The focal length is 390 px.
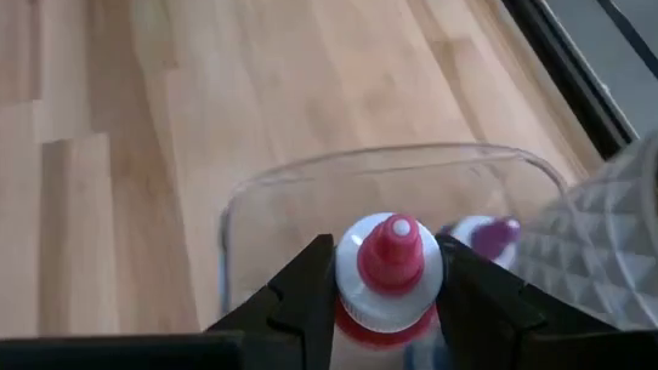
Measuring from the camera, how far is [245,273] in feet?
0.828

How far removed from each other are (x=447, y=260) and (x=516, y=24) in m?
0.355

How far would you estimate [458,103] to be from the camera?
1.042 feet

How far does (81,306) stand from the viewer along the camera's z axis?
0.787 feet

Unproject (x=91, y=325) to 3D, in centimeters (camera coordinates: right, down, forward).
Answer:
(-13.8, 8.2, 23.6)

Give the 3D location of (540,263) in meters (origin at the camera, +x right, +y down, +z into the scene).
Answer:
(0.116, 0.043, 0.208)

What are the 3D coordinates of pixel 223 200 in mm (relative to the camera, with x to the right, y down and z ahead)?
(-71, 11, 272)

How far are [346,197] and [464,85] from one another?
0.146m

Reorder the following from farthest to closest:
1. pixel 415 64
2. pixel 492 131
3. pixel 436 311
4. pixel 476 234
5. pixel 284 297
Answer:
pixel 415 64
pixel 492 131
pixel 476 234
pixel 436 311
pixel 284 297

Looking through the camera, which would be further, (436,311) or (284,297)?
(436,311)

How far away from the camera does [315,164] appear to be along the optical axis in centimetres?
28.7

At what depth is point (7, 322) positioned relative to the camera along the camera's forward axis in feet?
0.770

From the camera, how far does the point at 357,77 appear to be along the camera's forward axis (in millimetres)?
324

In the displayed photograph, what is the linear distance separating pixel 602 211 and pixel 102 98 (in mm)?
331

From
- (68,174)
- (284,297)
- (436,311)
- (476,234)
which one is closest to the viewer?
(284,297)

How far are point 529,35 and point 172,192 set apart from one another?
33.4 centimetres

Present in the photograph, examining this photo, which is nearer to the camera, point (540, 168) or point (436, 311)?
point (436, 311)

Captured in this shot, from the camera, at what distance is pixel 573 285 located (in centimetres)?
18.1

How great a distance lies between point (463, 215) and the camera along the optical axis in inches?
10.84

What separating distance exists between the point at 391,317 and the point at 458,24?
1.113ft

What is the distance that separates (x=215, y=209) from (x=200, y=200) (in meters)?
0.012

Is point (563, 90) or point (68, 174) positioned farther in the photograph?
point (563, 90)

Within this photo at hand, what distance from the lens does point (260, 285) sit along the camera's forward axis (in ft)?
0.819
